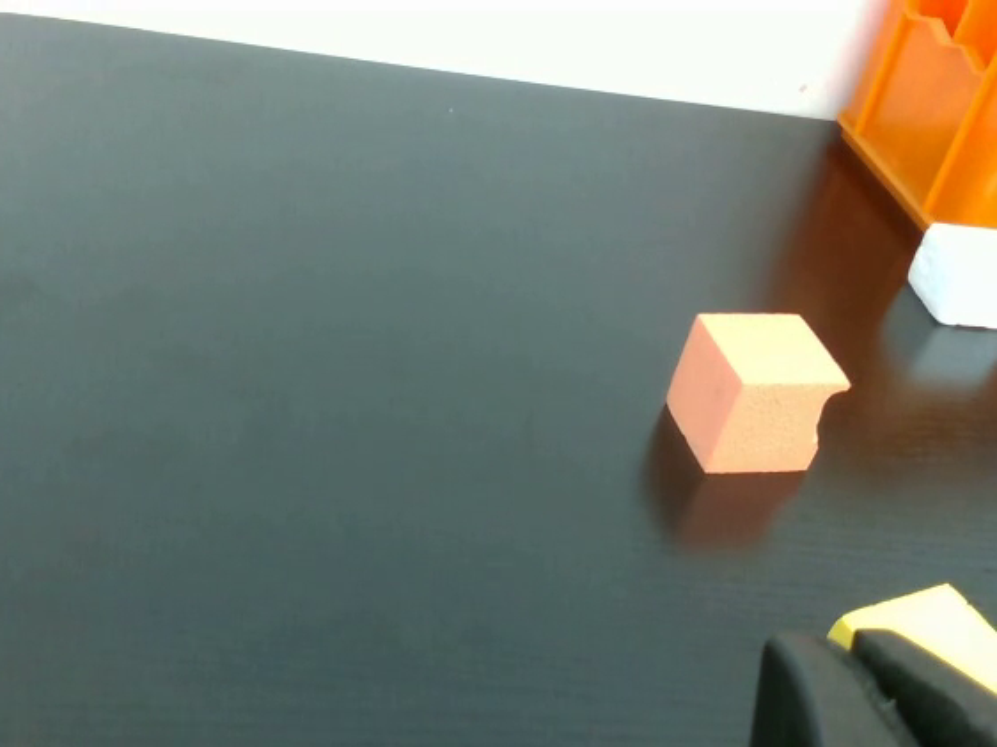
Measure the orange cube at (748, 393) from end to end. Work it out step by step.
True span ≈ 5.4 cm
Edge pixels: (667, 393), (832, 393)
Span in pixels = 832 - 667 = 165 px
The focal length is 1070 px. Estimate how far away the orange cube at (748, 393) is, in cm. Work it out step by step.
Distance from the camera = focal length · true span / span in pixels = 1070 · 5.4 / 165 = 35.0 cm
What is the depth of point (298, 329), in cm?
37.6
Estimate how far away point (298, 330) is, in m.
0.375
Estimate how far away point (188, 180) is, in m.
0.446
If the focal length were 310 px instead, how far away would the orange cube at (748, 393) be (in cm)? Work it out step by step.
Distance from the camera = focal length · true span / span in pixels = 310 · 5.4 / 165 = 10.1 cm
